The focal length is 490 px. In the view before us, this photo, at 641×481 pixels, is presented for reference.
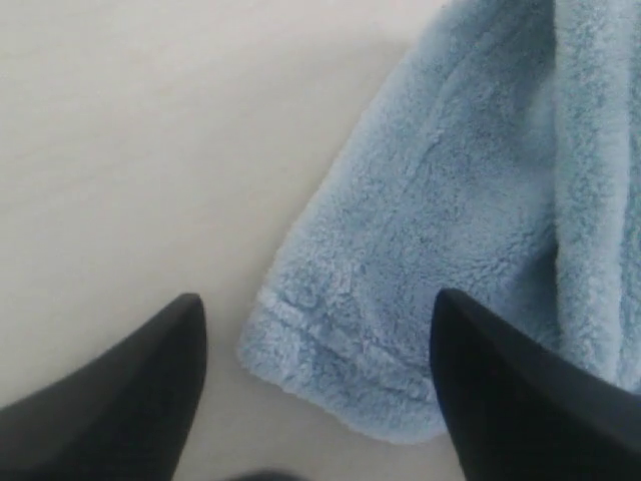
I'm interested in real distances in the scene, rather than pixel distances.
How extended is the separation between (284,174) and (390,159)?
34 millimetres

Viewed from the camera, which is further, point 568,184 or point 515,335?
point 568,184

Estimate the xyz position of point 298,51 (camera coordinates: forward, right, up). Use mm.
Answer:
(150, -6, 51)

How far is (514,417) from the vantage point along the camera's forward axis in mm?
79

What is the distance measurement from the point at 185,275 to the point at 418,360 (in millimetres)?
68

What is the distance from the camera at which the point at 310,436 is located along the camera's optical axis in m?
0.133

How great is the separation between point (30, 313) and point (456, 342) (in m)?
0.098

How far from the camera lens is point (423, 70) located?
0.535 feet

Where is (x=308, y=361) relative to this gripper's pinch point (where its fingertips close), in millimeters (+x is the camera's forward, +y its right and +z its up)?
(16, -4, -7)

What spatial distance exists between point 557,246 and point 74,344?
0.438 feet

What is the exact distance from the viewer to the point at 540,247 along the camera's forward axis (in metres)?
0.147

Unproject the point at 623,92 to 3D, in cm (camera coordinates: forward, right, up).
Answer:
(13.0, 7.9, 3.3)

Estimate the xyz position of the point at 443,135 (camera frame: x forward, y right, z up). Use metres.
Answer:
(0.161, 0.040, 0.027)

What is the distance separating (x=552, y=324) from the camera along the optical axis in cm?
14.3

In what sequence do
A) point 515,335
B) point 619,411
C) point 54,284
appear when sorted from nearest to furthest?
point 619,411
point 515,335
point 54,284

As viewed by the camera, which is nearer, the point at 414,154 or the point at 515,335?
the point at 515,335

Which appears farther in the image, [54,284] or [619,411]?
[54,284]

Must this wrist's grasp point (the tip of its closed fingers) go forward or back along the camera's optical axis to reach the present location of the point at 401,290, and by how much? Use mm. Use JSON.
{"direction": "forward", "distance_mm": 25}

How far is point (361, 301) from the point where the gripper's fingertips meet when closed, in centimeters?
2.3

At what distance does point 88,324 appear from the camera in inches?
4.74

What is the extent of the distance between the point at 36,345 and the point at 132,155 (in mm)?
51

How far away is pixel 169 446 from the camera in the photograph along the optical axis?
95 millimetres

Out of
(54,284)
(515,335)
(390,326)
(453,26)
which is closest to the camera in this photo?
(515,335)

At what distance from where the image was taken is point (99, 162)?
12.8 centimetres

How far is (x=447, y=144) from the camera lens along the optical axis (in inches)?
6.32

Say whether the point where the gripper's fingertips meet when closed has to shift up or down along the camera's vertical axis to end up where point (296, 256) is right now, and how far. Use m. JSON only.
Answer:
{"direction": "up", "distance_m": 0.021}

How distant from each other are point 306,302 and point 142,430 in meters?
0.063
